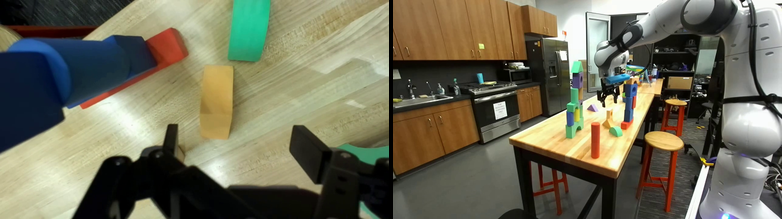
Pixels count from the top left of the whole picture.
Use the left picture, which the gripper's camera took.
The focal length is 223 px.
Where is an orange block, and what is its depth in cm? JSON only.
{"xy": [216, 101], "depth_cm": 26.0}
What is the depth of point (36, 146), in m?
0.356
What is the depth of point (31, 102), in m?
0.095
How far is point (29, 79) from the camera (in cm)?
9.6
